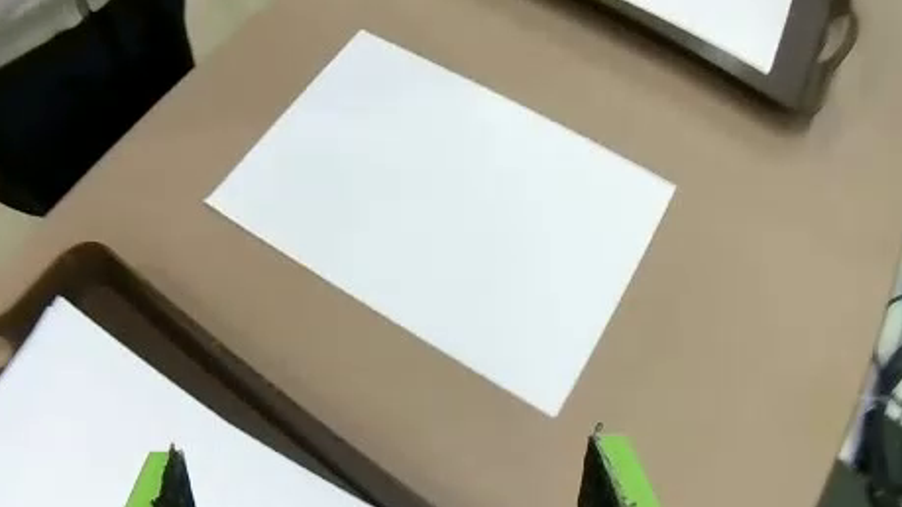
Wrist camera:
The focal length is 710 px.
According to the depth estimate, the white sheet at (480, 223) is five hundred fifteen millimetres from the camera.
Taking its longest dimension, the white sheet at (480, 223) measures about two hundred ninety-three millimetres.
